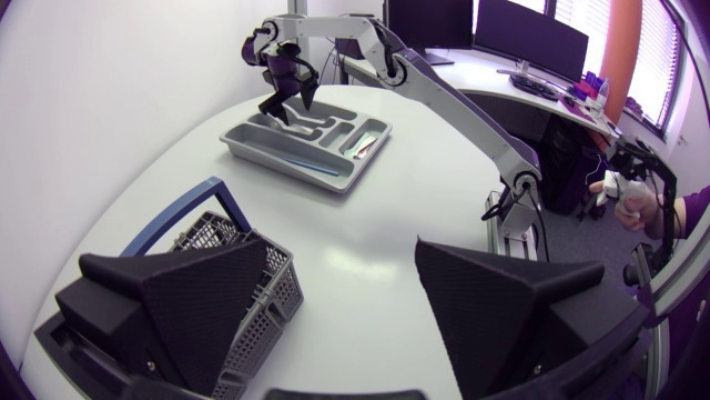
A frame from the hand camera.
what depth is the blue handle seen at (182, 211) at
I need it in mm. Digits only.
181

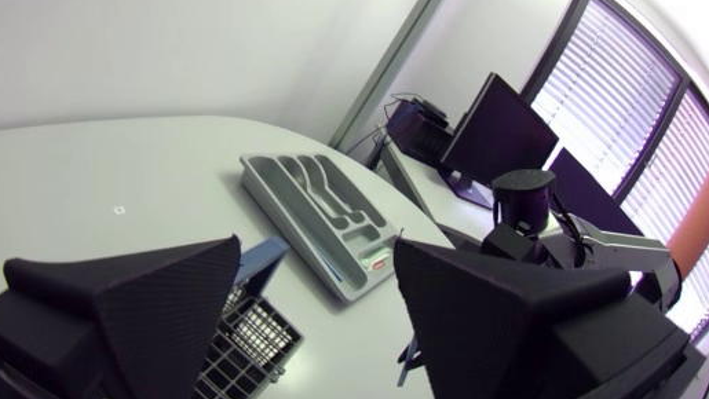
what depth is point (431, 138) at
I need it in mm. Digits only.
1434

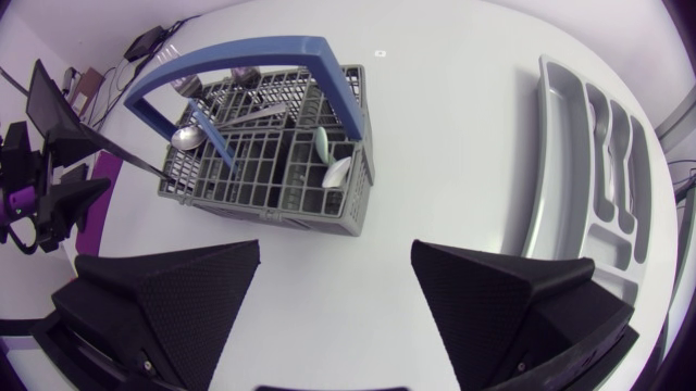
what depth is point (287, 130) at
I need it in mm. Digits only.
204

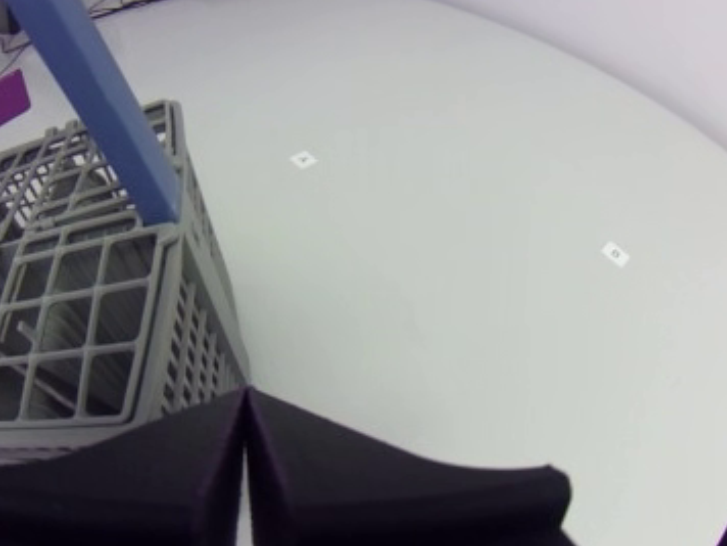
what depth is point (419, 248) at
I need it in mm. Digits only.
283

